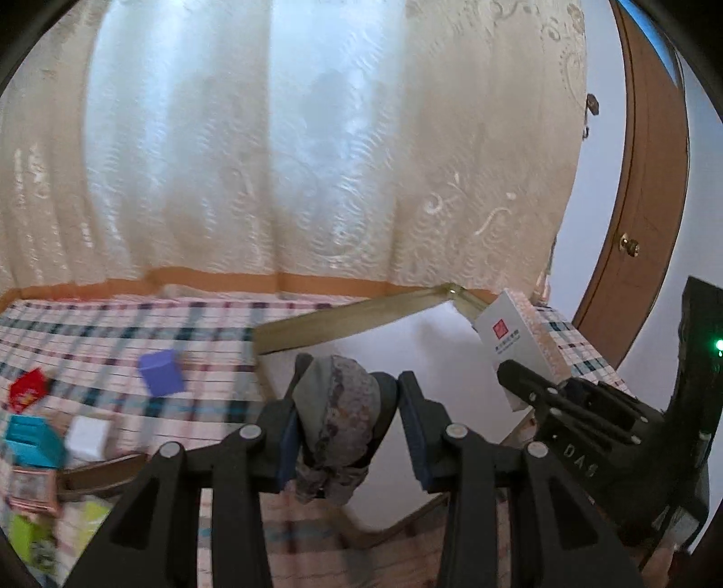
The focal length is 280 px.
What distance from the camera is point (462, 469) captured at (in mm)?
59

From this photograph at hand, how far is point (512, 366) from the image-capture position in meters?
0.156

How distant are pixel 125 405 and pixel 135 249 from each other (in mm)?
221

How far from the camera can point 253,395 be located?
234 millimetres

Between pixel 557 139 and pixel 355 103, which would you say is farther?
pixel 557 139

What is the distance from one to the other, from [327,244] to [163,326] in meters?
0.237

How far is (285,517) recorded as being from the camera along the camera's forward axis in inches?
5.72

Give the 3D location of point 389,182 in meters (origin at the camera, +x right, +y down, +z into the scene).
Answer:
(0.042, -0.151, 0.303)

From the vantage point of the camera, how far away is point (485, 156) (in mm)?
290

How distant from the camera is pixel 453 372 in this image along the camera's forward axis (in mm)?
288

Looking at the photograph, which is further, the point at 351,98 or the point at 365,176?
the point at 365,176

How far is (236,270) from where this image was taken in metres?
0.342

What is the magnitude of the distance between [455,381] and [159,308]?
38.2cm

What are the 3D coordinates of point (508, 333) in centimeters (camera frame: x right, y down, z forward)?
(10.5, 1.6, 16.6)

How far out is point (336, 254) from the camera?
359 millimetres

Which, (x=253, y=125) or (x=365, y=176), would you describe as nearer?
(x=253, y=125)

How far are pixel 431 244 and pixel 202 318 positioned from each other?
1.049 feet
